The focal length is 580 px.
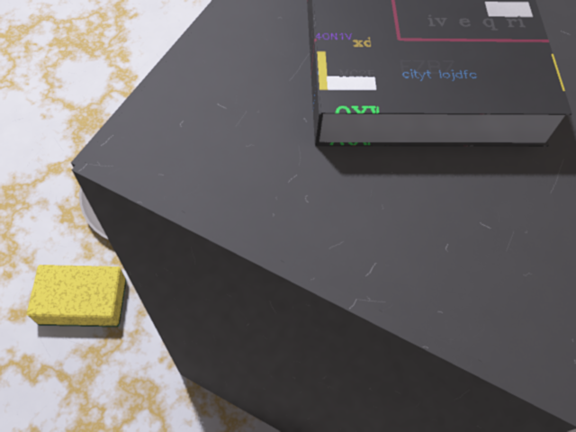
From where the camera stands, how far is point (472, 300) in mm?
278

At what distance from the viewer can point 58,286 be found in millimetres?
703

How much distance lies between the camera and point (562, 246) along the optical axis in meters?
0.294

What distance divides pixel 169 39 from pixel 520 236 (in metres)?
0.790

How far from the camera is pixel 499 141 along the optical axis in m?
0.322

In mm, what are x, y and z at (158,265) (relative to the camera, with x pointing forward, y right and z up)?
(367, -81, -31)

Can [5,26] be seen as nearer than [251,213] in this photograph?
No

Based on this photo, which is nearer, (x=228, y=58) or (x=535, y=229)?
(x=535, y=229)

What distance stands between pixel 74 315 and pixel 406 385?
487 mm

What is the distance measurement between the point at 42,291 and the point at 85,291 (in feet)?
0.165

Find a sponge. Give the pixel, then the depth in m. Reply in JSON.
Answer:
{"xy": [77, 295], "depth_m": 0.699}

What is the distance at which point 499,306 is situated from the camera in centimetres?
27.7

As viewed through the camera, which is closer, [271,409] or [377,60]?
[377,60]

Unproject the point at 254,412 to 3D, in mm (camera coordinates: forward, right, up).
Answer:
(653, -38, -220)

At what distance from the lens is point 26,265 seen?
757 millimetres

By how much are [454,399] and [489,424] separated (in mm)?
25

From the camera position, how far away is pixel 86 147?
1.025 feet

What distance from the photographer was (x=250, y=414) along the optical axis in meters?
0.677
